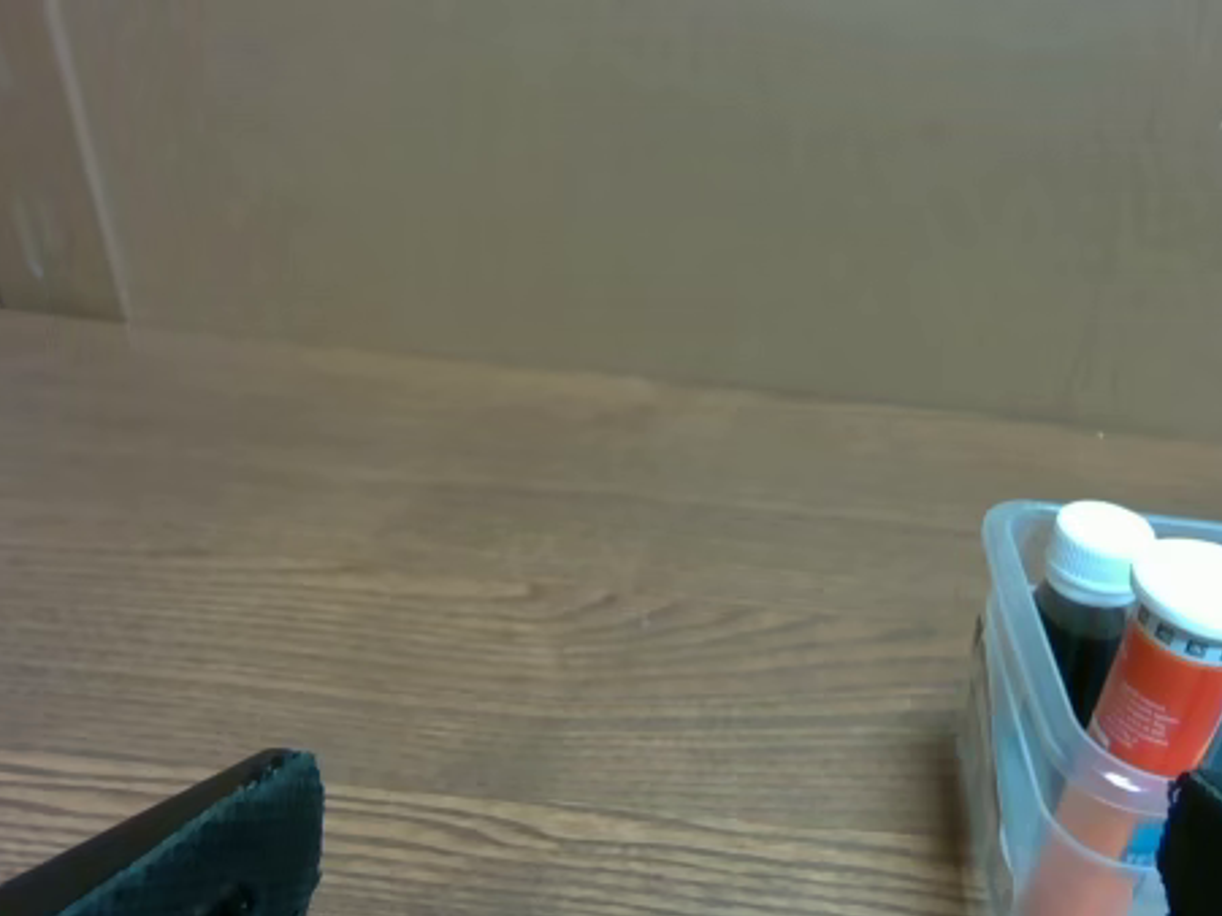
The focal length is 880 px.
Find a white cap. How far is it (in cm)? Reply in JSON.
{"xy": [1101, 537], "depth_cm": 26.2}
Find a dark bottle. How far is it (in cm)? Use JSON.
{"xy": [1082, 597], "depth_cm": 26.4}
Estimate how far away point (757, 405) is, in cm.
59.9
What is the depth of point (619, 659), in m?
0.364
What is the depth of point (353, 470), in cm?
47.6
